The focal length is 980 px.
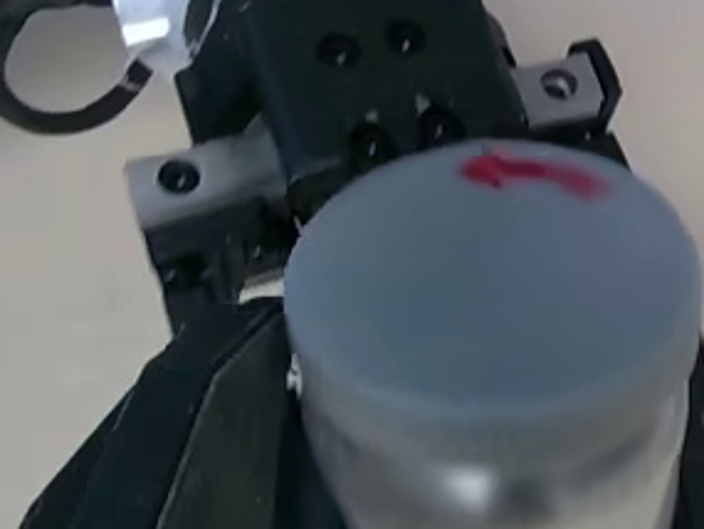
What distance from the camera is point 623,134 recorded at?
385 millimetres

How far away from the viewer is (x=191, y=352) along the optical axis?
0.11m

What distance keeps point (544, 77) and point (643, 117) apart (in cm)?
23.6

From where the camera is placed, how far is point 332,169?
0.490 feet

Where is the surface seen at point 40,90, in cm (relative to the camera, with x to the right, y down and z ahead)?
(-12.4, -7.0, 41.9)

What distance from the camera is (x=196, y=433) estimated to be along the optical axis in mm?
97

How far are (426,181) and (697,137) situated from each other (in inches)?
11.10

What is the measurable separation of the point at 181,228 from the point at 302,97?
0.089 ft

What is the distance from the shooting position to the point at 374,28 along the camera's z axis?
0.16 meters

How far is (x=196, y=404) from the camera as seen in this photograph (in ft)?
0.33

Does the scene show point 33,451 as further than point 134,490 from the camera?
Yes

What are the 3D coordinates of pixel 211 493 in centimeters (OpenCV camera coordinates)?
(-1.4, 2.2, 9.9)

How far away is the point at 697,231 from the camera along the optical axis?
1.163 ft

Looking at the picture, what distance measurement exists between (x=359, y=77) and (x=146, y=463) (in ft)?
0.27

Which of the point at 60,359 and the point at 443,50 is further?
the point at 60,359

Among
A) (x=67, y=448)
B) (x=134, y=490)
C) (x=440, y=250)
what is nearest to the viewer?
(x=134, y=490)

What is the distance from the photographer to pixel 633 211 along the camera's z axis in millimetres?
125
